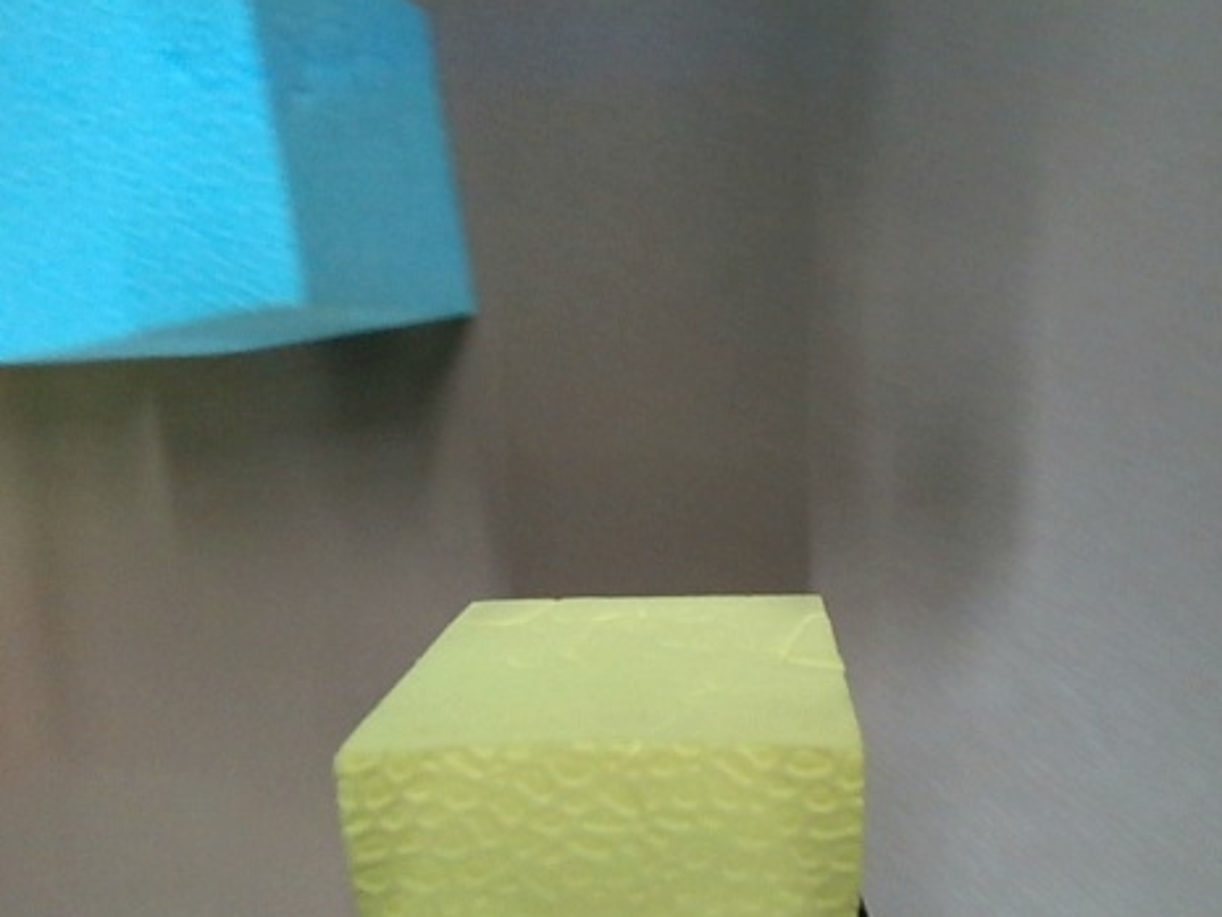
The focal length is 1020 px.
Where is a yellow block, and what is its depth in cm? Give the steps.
Pixel: (600, 797)
Opposite edges: (353, 873), (858, 873)
Size in pixels = 858 - 353 = 505 px
Physical size ≈ 5.5 cm
Distance = focal length × physical size / size in pixels = 1020 × 5.5 / 505 = 11.1 cm
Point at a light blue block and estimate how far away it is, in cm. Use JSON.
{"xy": [180, 114], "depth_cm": 14.5}
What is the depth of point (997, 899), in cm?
20.8
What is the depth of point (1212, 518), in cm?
18.8
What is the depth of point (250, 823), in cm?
23.7
